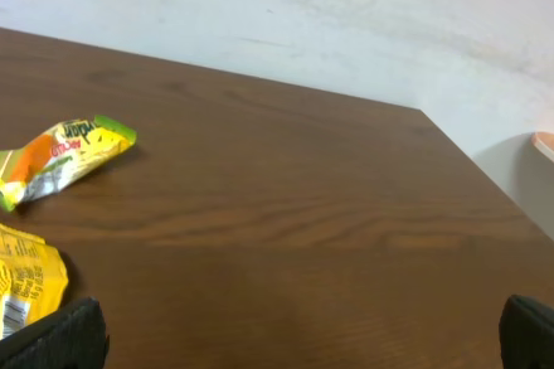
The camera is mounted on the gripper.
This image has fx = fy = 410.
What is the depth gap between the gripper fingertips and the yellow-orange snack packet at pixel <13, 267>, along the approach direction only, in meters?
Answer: 0.102 m
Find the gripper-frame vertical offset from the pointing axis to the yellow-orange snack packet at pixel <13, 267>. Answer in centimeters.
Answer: 6.1 cm down
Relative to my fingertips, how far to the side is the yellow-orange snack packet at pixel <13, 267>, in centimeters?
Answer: 15.0 cm to the left
